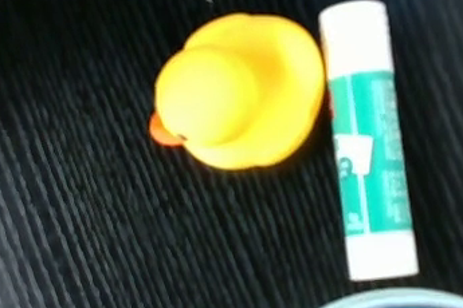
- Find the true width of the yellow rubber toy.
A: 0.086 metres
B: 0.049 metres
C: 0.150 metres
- B
